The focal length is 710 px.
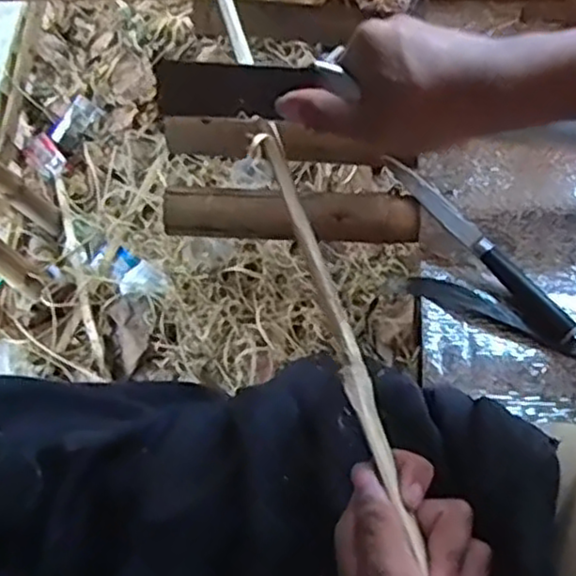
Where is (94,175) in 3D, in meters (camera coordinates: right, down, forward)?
(-0.328, -0.192, 1.223)

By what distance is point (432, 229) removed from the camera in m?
0.617

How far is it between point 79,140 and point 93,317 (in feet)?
1.084

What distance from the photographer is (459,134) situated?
1.312 feet

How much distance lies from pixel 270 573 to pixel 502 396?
236mm

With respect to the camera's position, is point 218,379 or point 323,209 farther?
point 218,379

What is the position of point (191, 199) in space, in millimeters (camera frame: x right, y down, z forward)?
(-87, -79, 641)

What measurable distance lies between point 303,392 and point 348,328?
162mm

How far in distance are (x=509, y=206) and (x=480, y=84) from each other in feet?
0.842

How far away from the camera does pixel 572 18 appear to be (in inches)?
26.37

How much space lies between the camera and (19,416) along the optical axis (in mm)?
566

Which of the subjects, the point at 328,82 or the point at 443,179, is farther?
the point at 443,179

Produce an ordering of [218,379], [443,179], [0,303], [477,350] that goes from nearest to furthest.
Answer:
[477,350] → [443,179] → [218,379] → [0,303]

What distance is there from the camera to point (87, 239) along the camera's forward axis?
3.939ft

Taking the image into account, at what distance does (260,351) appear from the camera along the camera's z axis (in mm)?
1040

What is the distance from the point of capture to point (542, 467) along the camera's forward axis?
0.389 m

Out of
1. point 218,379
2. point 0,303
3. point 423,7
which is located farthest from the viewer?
point 0,303

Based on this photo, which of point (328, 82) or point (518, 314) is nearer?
point (328, 82)

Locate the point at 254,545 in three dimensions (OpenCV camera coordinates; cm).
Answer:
(-2.1, 16.0, 44.0)

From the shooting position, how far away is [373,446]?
1.241ft

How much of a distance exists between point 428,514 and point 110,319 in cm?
83.9

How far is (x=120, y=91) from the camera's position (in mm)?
1260

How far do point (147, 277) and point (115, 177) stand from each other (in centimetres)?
19.0
